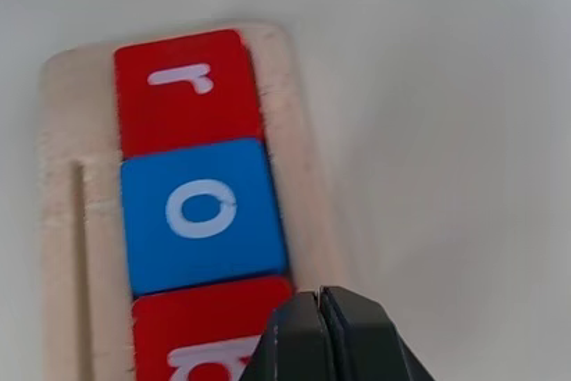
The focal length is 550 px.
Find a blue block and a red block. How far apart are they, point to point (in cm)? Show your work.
Blue block: pixel (203, 224), depth: about 11.2 cm
Red block: pixel (186, 89), depth: about 12.6 cm
Offset across the image: about 3.3 cm
Depth offset = 12.6 - 11.2 = 1.4 cm
Distance = sqrt(offset across the image^2 + depth offset^2) = sqrt(3.3^2 + 1.4^2) = 3.6 cm
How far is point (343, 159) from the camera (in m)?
0.13
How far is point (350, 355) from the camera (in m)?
0.07
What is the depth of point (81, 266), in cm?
11.8
